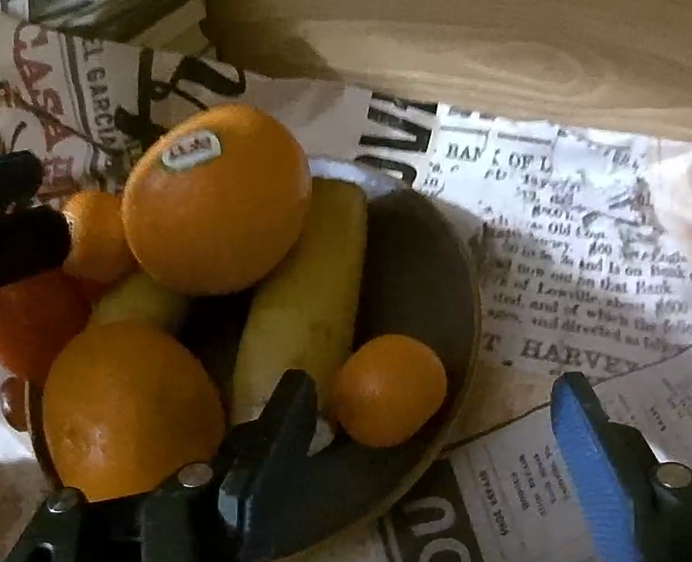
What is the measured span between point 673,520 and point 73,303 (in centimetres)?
19.2

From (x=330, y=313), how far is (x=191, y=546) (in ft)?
0.322

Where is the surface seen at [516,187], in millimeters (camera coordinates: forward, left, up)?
(244, -92, 51)

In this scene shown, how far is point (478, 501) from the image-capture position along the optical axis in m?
0.136

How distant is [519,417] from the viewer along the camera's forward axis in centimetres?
15.0

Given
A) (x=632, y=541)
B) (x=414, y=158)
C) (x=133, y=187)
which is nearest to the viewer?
(x=632, y=541)

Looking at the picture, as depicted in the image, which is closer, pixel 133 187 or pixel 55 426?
pixel 55 426

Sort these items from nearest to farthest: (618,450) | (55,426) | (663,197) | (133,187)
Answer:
1. (618,450)
2. (55,426)
3. (133,187)
4. (663,197)

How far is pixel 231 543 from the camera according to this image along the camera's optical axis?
2.74 inches

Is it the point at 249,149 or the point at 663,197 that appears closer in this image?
the point at 249,149

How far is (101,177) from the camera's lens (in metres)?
0.280

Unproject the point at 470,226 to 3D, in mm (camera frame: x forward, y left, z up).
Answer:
(231, -61, 27)

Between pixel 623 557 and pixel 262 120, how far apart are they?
147 mm

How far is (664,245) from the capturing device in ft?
0.646

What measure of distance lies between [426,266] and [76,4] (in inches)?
10.01

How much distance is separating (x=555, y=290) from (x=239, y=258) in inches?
5.31

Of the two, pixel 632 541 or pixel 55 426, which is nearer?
pixel 632 541

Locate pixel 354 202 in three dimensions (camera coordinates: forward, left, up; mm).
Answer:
(190, -3, 31)

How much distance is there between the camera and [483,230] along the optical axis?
0.746 ft

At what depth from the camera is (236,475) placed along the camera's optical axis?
82mm

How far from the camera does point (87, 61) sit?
8.83 inches

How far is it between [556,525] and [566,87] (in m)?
0.215

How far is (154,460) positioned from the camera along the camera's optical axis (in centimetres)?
10.8
